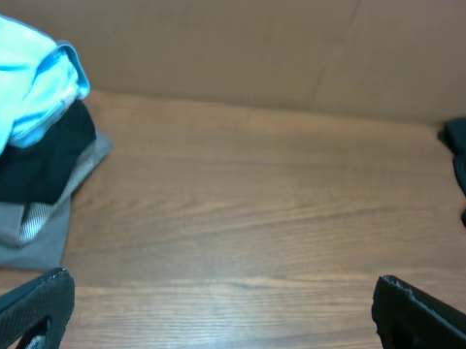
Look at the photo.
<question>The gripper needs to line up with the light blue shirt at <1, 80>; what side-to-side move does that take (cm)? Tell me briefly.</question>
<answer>For the light blue shirt at <1, 80>: 24.1 cm left.</answer>
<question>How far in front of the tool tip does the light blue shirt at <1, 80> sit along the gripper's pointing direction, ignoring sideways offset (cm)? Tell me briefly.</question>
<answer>Approximately 27.4 cm.</answer>
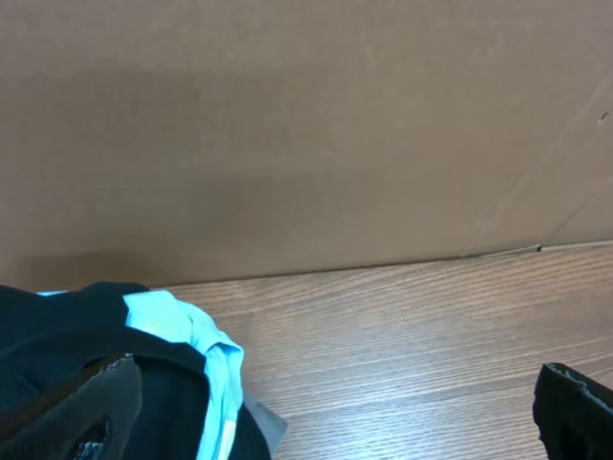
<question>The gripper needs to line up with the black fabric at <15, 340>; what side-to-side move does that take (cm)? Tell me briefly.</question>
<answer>For the black fabric at <15, 340>: 19.9 cm left.</answer>
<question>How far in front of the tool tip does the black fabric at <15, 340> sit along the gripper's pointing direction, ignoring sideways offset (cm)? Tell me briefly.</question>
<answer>Approximately 12.5 cm.</answer>
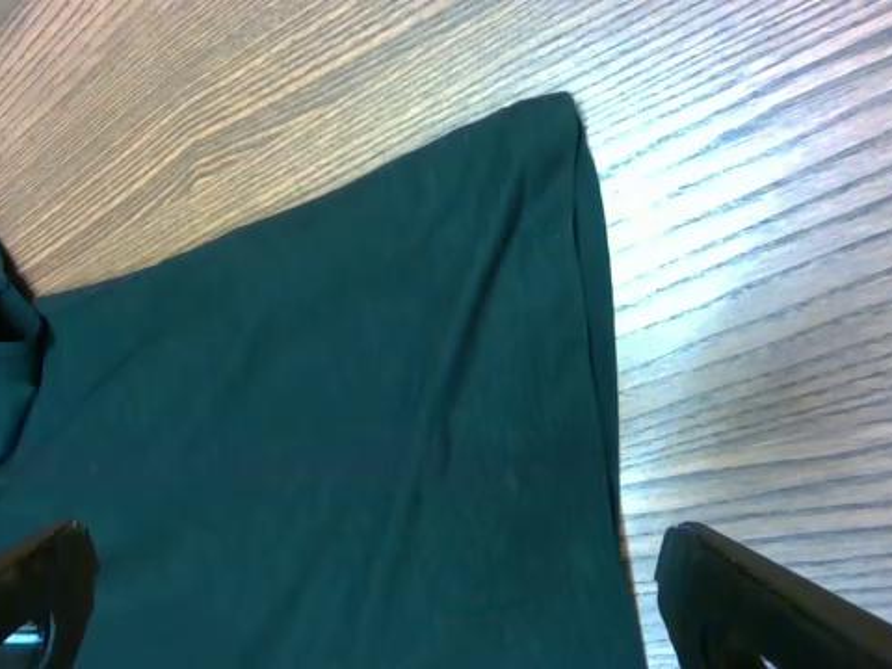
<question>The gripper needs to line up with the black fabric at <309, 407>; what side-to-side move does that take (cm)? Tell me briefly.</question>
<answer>For the black fabric at <309, 407>: 3.4 cm left.</answer>
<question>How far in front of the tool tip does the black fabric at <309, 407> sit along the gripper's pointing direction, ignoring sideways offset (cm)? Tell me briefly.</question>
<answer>Approximately 18.4 cm.</answer>
